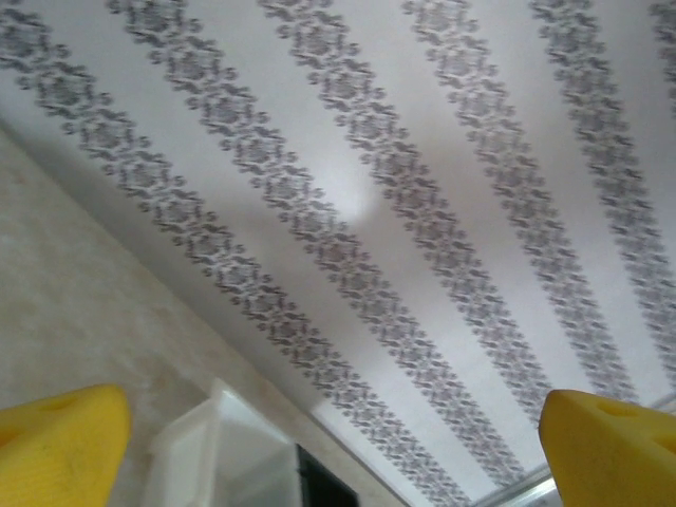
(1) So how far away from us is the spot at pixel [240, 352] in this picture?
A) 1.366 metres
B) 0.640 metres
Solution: B
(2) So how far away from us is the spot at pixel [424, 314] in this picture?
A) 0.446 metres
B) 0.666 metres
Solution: B
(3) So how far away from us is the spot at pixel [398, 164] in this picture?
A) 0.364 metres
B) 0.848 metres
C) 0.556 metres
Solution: C
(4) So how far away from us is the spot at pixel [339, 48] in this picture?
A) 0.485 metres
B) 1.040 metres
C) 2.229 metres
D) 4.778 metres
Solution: A
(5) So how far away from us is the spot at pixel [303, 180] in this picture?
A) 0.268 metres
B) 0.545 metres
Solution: B
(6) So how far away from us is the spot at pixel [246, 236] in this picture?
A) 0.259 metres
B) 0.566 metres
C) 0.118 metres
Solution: B
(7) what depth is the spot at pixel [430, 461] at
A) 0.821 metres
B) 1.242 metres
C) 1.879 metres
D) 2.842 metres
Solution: A
